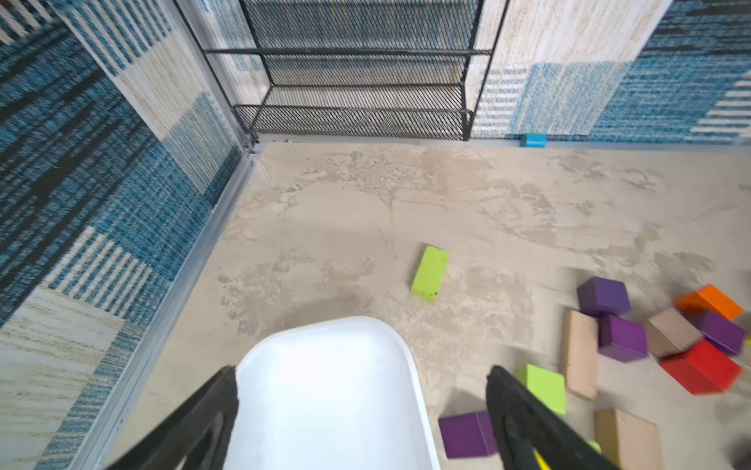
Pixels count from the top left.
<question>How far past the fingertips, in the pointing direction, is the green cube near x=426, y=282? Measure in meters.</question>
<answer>0.18 m.</answer>
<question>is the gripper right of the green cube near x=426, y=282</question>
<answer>No.</answer>
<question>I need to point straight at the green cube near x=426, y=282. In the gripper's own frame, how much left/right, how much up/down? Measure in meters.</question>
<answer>0.07 m right, 0.10 m down.</answer>
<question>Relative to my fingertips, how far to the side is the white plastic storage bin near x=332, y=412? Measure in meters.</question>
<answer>0.03 m left.</answer>
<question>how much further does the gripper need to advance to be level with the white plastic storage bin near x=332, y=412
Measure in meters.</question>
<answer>0.09 m.</answer>
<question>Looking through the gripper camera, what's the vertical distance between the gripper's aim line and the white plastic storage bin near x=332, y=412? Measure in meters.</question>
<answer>0.17 m down.</answer>
